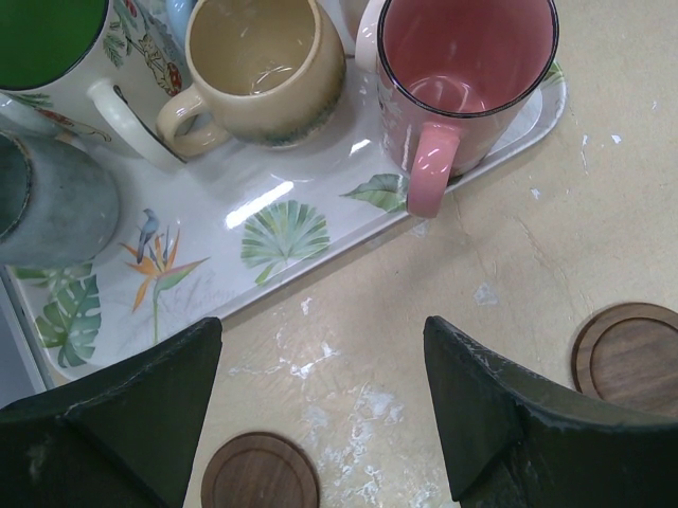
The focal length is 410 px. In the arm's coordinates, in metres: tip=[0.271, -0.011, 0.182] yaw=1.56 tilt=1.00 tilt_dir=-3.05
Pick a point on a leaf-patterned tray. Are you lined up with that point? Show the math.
Leaf-patterned tray: pixel (213, 235)
Spot straight below the gripper: (364, 325)
Gap right in the picture ≈ -0.119 m
Gap up in the picture ≈ 0.071 m
Picture right, in the arm's axes = (cos(yaw), sin(yaw)) = (cos(1.56), sin(1.56)) = (0.011, 1.000)
Picture up, in the arm's axes = (-sin(yaw), cos(yaw)) = (-1.000, 0.011)
Move = gap right × picture right + gap up × picture up = -0.119 × (0.011, 1.000) + 0.071 × (-1.000, 0.011) = (-0.072, -0.118) m
New position = tip + move = (0.271, -0.011) + (-0.072, -0.118) = (0.199, -0.129) m
Distance to move = √((-0.072)² + (-0.118)²) = 0.138 m
Lined up (within 0.02 m)? 0.138 ≥ 0.02, so no
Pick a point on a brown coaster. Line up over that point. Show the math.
Brown coaster: pixel (257, 470)
Spot straight below the gripper: (364, 325)
Gap right in the picture ≈ -0.080 m
Gap up in the picture ≈ -0.107 m
Picture right, in the arm's axes = (cos(yaw), sin(yaw)) = (cos(1.56), sin(1.56)) = (0.011, 1.000)
Picture up, in the arm's axes = (-sin(yaw), cos(yaw)) = (-1.000, 0.011)
Move = gap right × picture right + gap up × picture up = -0.080 × (0.011, 1.000) + (-0.107) × (-1.000, 0.011) = (0.106, -0.081) m
New position = tip + move = (0.271, -0.011) + (0.106, -0.081) = (0.377, -0.092) m
Distance to move = √(0.106² + (-0.081)²) = 0.133 m
Lined up before moving (within 0.02 m)? 0.133 ≥ 0.02, so no
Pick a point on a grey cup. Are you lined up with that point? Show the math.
Grey cup: pixel (59, 201)
Spot straight below the gripper: (364, 325)
Gap right in the picture ≈ -0.192 m
Gap up in the picture ≈ 0.080 m
Picture right, in the arm's axes = (cos(yaw), sin(yaw)) = (cos(1.56), sin(1.56)) = (0.011, 1.000)
Picture up, in the arm's axes = (-sin(yaw), cos(yaw)) = (-1.000, 0.011)
Move = gap right × picture right + gap up × picture up = -0.192 × (0.011, 1.000) + 0.080 × (-1.000, 0.011) = (-0.082, -0.191) m
New position = tip + move = (0.271, -0.011) + (-0.082, -0.191) = (0.189, -0.202) m
Distance to move = √((-0.082)² + (-0.191)²) = 0.208 m
Lined up (within 0.02 m)? 0.208 ≥ 0.02, so no
